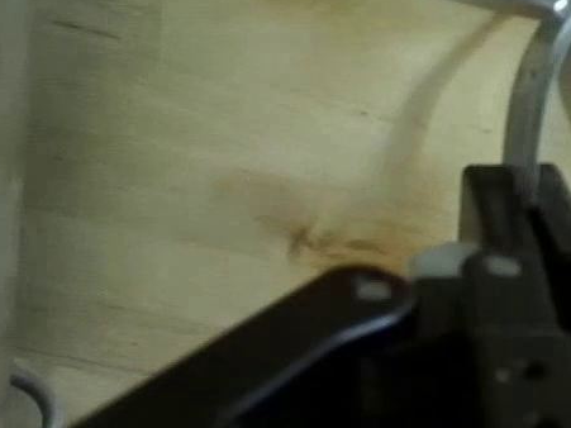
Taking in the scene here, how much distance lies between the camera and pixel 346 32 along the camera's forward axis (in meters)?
0.212

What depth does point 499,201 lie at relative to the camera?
0.149 m

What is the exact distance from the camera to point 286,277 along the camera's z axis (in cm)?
24.3

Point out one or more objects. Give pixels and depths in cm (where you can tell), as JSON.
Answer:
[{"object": "fork", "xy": [533, 79]}, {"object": "wooden counter", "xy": [231, 88], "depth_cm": 22.3}]

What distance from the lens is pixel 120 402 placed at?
0.102 m

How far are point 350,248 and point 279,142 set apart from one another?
3.3cm

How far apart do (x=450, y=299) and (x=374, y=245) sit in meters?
0.108

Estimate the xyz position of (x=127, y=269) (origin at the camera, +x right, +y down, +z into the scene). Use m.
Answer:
(-0.041, 0.014, 0.250)

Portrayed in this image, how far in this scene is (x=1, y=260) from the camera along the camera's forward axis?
0.180m

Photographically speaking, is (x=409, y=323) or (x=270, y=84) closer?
(x=409, y=323)

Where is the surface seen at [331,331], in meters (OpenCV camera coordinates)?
(0.006, 0.014, 0.113)

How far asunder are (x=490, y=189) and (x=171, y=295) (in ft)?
0.394

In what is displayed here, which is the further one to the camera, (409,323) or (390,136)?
(390,136)

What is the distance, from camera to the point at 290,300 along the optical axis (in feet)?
0.393

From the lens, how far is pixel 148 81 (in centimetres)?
22.6

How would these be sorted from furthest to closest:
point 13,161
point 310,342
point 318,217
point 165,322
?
1. point 165,322
2. point 318,217
3. point 13,161
4. point 310,342

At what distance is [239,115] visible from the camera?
22.6 cm

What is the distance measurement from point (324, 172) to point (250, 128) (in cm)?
2.1
